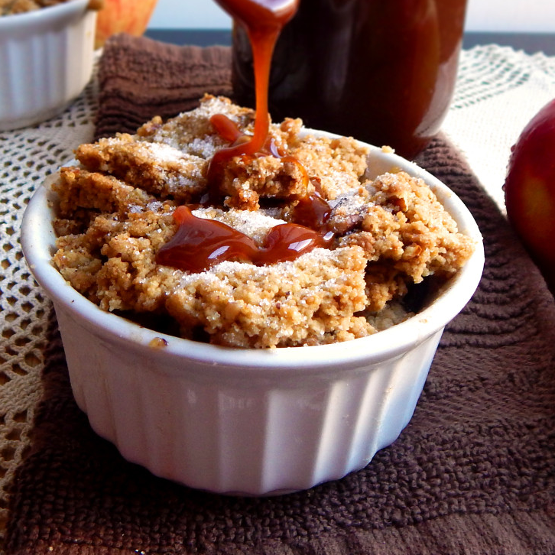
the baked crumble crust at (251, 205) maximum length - 10.2 centimetres.
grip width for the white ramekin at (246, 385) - 8.6 centimetres.
